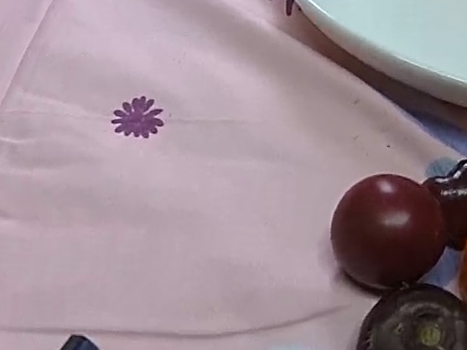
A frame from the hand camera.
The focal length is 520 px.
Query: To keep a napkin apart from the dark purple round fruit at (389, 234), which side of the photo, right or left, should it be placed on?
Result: left
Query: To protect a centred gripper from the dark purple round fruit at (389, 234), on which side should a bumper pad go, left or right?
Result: right
